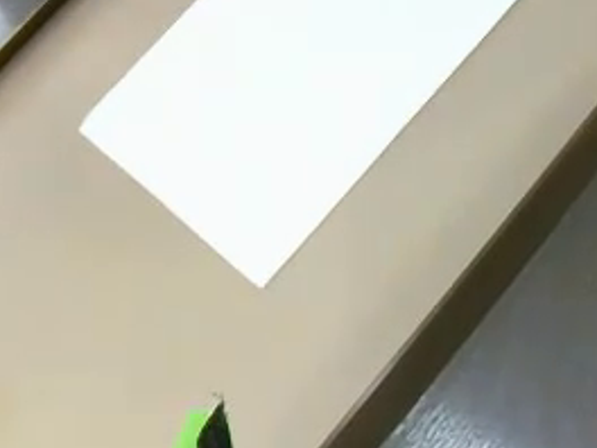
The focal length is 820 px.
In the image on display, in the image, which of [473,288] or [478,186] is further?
[478,186]

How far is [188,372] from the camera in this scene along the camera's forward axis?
0.50 m

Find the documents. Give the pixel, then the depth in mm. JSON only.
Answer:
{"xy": [319, 59], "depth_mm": 563}

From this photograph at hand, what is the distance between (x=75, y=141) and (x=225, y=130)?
0.13 meters

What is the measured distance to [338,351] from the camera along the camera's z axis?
0.47m

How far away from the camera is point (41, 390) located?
1.743 ft

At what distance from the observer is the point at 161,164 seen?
22.48 inches

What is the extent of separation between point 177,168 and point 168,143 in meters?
0.02

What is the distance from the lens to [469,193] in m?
0.49

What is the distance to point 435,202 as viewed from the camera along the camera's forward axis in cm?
49.2

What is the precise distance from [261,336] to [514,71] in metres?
0.23

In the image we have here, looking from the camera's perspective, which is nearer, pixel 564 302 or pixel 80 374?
pixel 564 302

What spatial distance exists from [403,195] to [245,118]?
0.13m

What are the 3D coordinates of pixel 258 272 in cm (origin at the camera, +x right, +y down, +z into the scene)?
(-2.5, 3.0, 51.3)

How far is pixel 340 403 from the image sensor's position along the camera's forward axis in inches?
18.21

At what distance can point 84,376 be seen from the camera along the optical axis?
0.53 metres

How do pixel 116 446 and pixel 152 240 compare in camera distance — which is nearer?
pixel 116 446

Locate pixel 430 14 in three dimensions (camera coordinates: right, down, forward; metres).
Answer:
(0.089, -0.145, 0.549)
